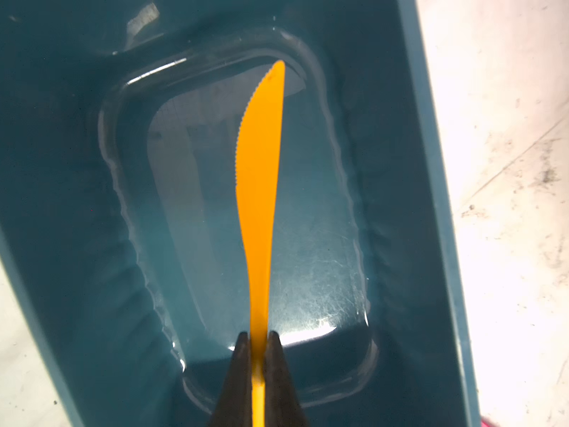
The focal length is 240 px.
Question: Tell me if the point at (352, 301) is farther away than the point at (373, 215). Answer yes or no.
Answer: yes

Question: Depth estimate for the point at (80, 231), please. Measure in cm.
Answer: 11.2cm

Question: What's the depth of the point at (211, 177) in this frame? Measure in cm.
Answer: 14.2cm

